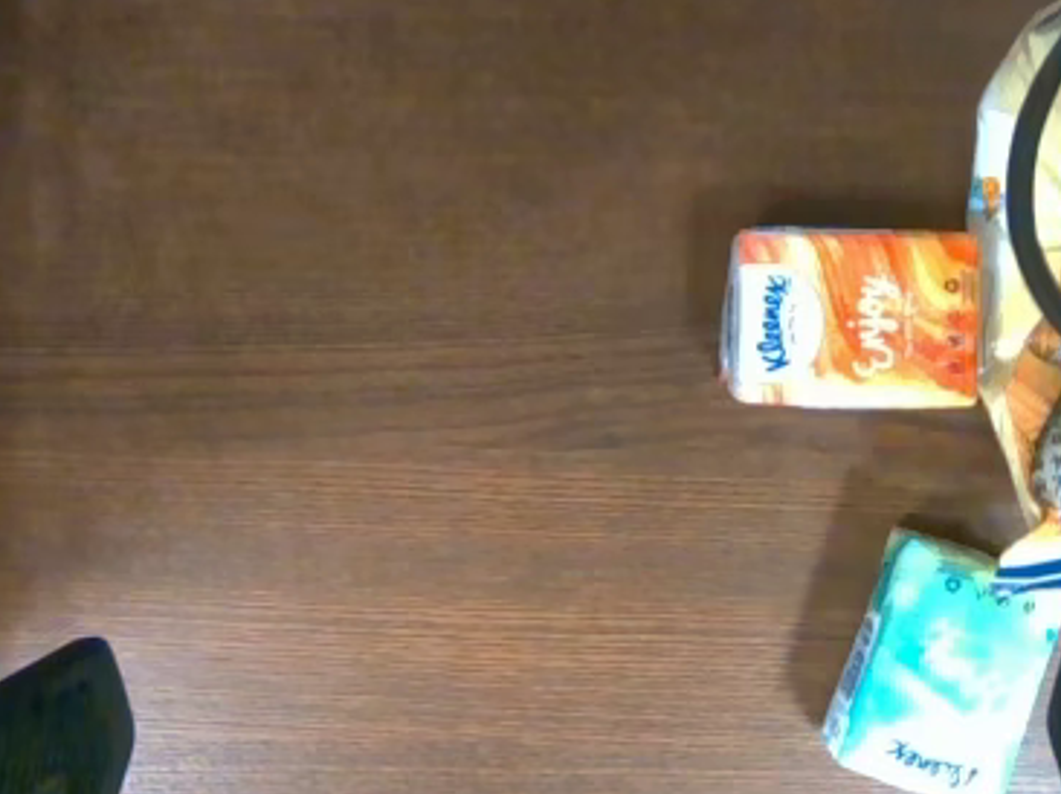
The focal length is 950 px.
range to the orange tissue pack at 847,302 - 29.0 cm.
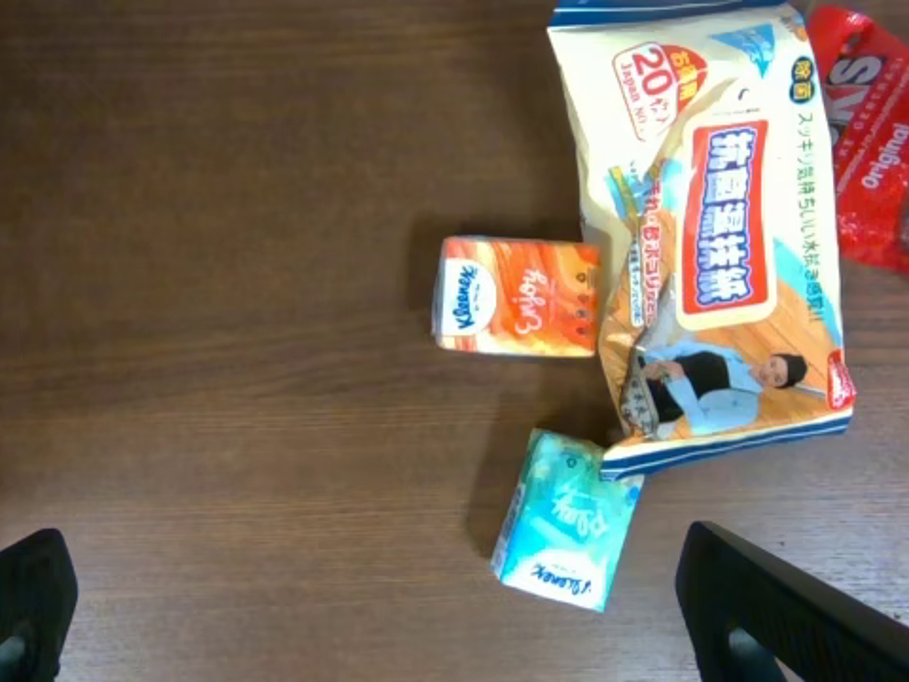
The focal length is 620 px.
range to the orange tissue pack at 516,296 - 29.1 cm.
